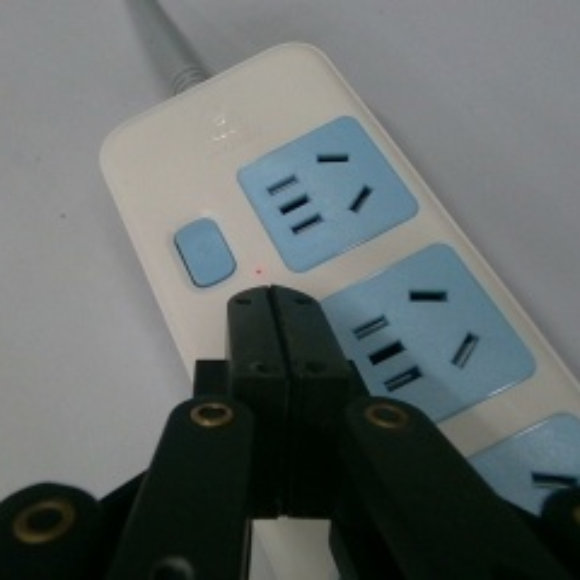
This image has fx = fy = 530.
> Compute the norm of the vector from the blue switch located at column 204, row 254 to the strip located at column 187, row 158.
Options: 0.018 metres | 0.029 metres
0.029 metres
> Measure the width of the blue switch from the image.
0.011 metres
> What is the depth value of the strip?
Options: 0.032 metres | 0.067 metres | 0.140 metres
0.140 metres
